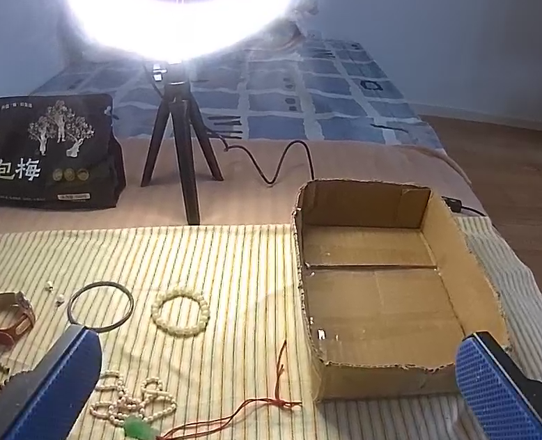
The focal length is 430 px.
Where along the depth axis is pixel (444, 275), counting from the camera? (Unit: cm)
44.8cm.
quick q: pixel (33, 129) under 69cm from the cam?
Yes.
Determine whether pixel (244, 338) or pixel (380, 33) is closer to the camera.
Pixel (244, 338).
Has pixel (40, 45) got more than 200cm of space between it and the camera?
No.
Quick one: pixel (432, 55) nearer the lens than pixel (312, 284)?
No.
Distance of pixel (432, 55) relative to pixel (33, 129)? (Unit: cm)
167.0cm.
